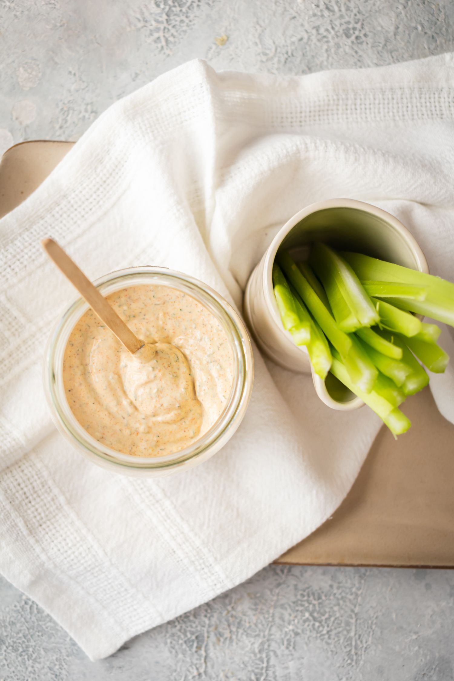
Input: Measured side to side, is the glass jar seen at column 211, row 434 larger than 20 cm? Format: JSON
Output: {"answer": false}
